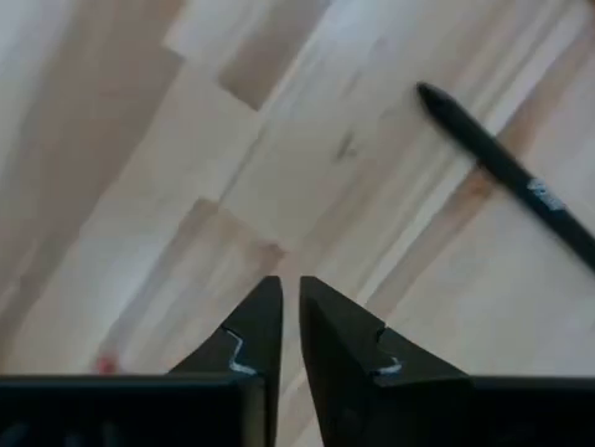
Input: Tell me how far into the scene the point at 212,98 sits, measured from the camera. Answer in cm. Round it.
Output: roughly 16 cm
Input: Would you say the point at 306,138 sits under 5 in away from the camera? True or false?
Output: false
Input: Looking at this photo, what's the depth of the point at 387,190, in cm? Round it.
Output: roughly 18 cm
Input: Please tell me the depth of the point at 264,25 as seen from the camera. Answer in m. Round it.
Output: roughly 0.16 m
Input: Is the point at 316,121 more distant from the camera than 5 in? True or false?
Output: true
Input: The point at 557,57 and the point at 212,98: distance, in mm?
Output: roughly 149 mm
